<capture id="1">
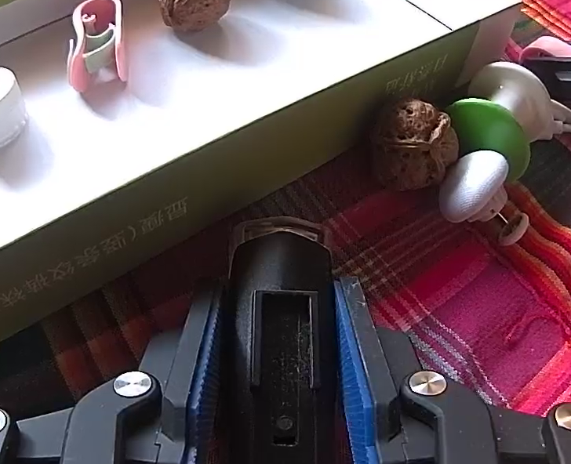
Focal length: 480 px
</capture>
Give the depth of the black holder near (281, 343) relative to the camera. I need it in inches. The camera is 4.1 in from the black holder near (281, 343).
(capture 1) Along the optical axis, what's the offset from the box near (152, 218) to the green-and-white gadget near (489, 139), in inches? Just about 0.9 in.
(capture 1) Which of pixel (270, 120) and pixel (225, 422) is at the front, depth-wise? It looks like pixel (225, 422) is nearer.
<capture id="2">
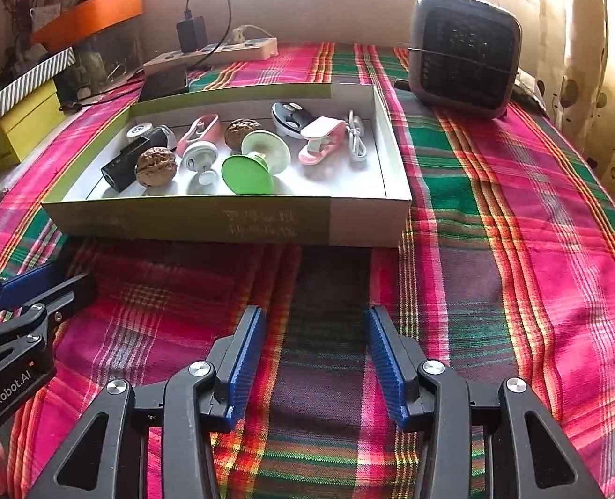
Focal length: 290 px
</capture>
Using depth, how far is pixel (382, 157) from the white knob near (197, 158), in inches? I'd say 5.0 in.
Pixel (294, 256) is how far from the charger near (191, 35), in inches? It comes to 18.9 in.
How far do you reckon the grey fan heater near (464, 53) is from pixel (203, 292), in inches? It comes to 11.9 in.
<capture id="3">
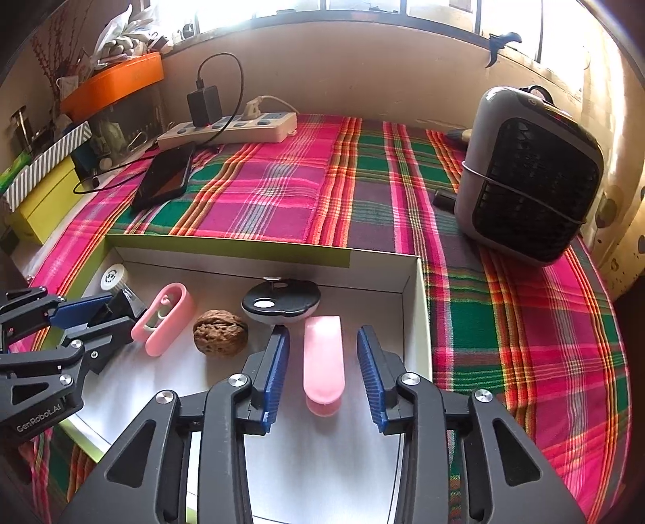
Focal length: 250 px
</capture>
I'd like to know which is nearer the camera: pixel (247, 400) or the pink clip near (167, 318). That would be pixel (247, 400).
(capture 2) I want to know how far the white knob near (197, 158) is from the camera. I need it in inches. 7.0 in.
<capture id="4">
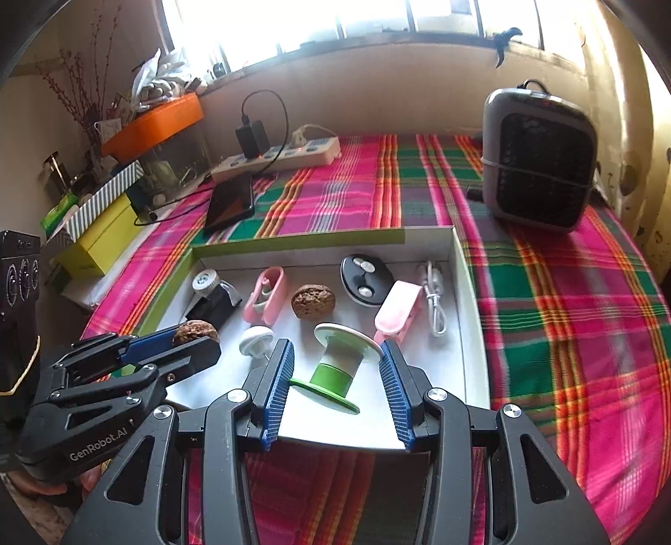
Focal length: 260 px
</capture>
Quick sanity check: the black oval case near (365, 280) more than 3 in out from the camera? yes
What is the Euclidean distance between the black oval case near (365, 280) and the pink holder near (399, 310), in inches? It's about 1.5 in.
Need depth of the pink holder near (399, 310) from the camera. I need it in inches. Its depth is about 5.8 in.
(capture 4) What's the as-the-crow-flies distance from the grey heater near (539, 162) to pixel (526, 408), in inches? It comes to 7.5 in.
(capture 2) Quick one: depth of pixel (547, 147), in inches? Looks like 9.0 in.
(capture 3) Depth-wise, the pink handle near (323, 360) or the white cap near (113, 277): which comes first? That would be the pink handle.
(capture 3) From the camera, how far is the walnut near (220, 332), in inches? The depth is 4.5 in.
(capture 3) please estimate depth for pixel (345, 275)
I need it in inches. That's 5.6 in.
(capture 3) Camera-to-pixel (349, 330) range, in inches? 5.4 in, roughly.
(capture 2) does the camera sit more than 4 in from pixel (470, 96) yes
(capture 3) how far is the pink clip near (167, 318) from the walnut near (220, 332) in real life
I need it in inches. Straight line: 1.6 in.
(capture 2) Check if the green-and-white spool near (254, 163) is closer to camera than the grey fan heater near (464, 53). yes
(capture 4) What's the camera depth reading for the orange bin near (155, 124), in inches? Estimated at 13.9 in.
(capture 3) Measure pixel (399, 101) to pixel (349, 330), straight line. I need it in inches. Roughly 16.6 in in a straight line.
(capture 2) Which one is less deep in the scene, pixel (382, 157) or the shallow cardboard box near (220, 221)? It looks like the shallow cardboard box near (220, 221) is nearer.
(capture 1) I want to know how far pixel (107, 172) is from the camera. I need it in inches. Approximately 6.0 in.
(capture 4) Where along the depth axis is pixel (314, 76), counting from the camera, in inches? Somewhere near 15.8 in.
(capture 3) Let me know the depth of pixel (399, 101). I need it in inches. Estimated at 14.0 in.
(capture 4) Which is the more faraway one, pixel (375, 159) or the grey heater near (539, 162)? Pixel (375, 159).
